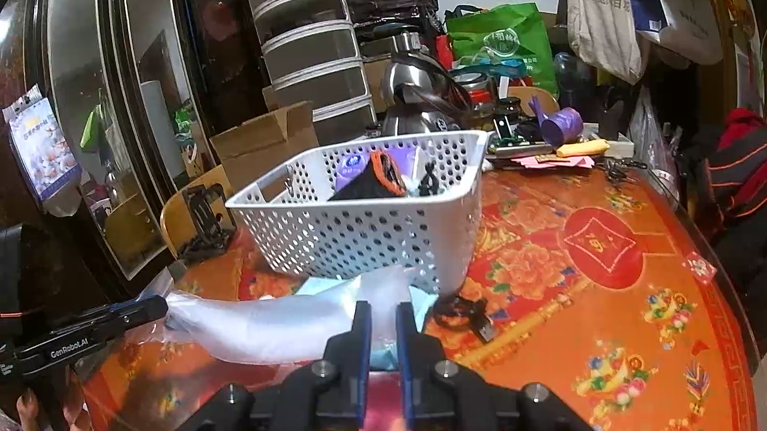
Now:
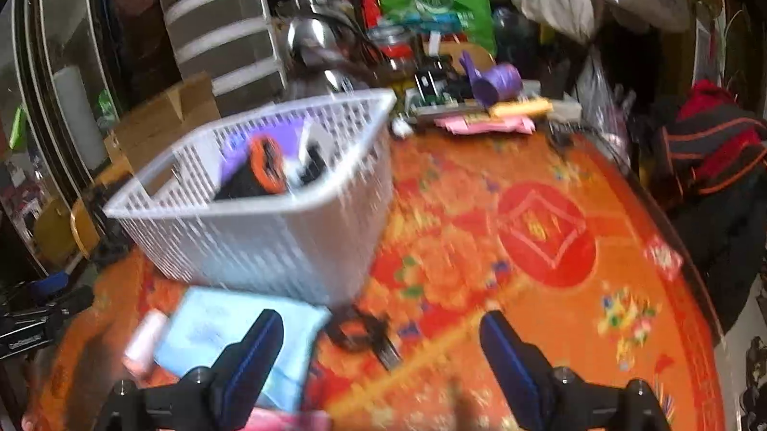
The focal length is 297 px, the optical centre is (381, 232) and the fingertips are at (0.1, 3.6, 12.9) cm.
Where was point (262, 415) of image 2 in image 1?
[380, 376]
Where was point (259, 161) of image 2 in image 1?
[382, 173]
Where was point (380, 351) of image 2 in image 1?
[480, 327]
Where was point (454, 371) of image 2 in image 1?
[535, 345]
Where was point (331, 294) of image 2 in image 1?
[440, 285]
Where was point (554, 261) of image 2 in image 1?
[610, 269]
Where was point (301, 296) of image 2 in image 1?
[416, 285]
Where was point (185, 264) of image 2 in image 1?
[302, 256]
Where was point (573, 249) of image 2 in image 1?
[625, 260]
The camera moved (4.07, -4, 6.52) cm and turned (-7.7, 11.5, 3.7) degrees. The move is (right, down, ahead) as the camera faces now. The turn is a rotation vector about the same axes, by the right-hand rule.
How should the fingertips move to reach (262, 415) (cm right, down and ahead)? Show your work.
Same point in image 1: (380, 376)
Lens distortion: too large to triangulate
Estimated depth: about 16.1 cm
Right of the camera: about -8.1 cm
Down from the camera: about 12.4 cm
Offset = (right, down, depth) - fingertips = (-8.1, 12.4, 16.1) - (0.1, 3.6, 12.9) = (-8.2, 8.8, 3.2) cm
Would closing now pinch that exact spot? no
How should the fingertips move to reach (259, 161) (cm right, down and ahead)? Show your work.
Same point in image 1: (382, 173)
Lens distortion: too large to triangulate
Estimated depth: about 21.5 cm
Right of the camera: about -9.6 cm
Down from the camera: about -5.6 cm
Offset = (right, down, depth) - fingertips = (-9.6, -5.6, 21.5) - (0.1, 3.6, 12.9) = (-9.7, -9.2, 8.6) cm
Would closing now pinch that exact spot? no
